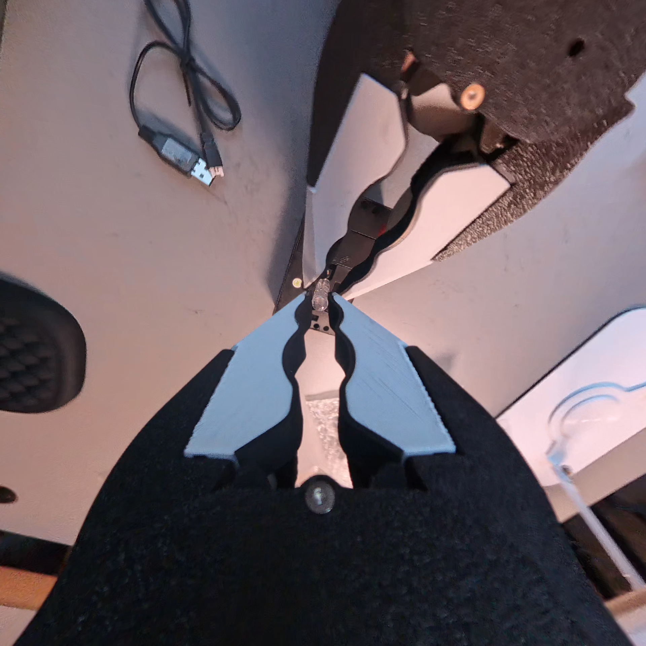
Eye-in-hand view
1. Say the depth of the spot at (x=638, y=56). Answer in cm. Round it.
Roughly 7 centimetres.
2. What's the depth of the spot at (x=534, y=323) in this frame, in cm? Round it.
Somewhere near 26 centimetres.
3. Which one is more in the foreground, the spot at (x=246, y=590) or the spot at (x=270, y=184)?
The spot at (x=246, y=590) is nearer the lens.
4. Compared with the spot at (x=566, y=255), is the spot at (x=98, y=203) farther from the camera? Yes or no?
no
5. Depth estimate for the spot at (x=570, y=257), please. Answer in cm. Round it.
Looks like 23 centimetres.
